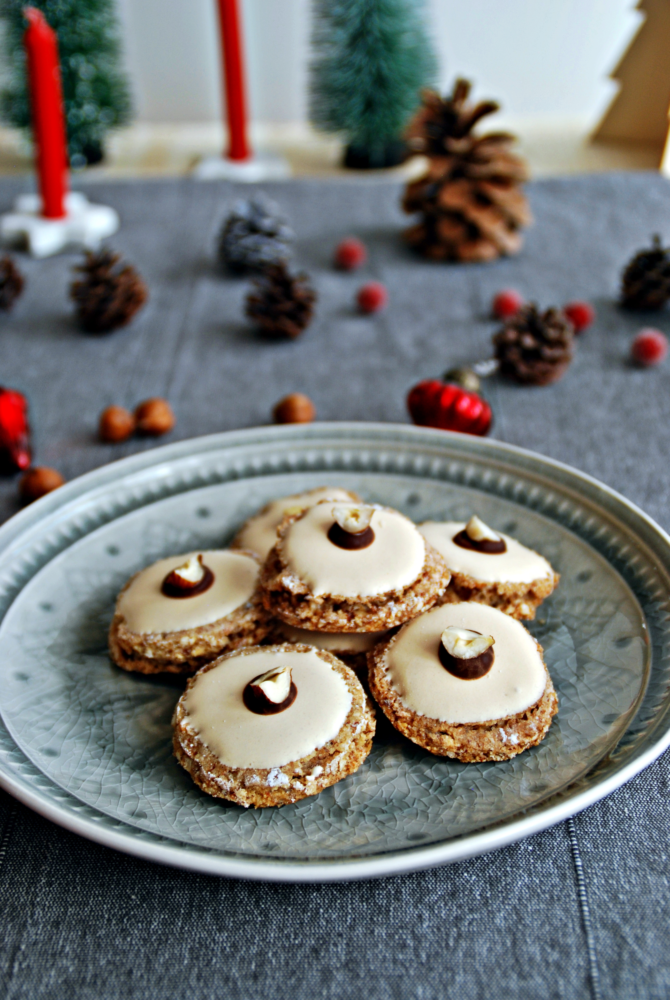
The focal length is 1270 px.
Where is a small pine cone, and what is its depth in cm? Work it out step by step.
Pixel: (535, 345)
Opposite edges: (501, 371), (569, 320)
Apparent span = sqrt((569 - 501)**2 + (371 - 320)**2) = 85 px
Actual span ~ 4.0 cm
Depth = focal length * actual span / apparent span = 1270 * 4.0 / 85 = 59.8 cm
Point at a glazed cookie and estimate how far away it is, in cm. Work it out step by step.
Pixel: (272, 725)
Opposite edges: (174, 739), (373, 709)
Apparent span = sqrt((373 - 174)**2 + (739 - 709)**2) = 201 px
Actual span ~ 6.4 cm
Depth = focal length * actual span / apparent span = 1270 * 6.4 / 201 = 40.4 cm
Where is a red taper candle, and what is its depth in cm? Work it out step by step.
Pixel: (47, 111)
Opposite edges: (35, 7), (55, 217)
Apparent span = sqrt((55 - 35)**2 + (217 - 7)**2) = 211 px
Actual span ~ 10.9 cm
Depth = focal length * actual span / apparent span = 1270 * 10.9 / 211 = 65.6 cm
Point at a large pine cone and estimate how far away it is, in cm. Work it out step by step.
Pixel: (465, 182)
Opposite edges: (457, 80), (477, 260)
Apparent span = sqrt((477 - 457)**2 + (260 - 80)**2) = 181 px
Actual span ~ 9.8 cm
Depth = focal length * actual span / apparent span = 1270 * 9.8 / 181 = 68.8 cm
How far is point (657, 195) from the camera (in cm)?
75.1
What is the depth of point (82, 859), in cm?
40.4
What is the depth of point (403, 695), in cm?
41.1
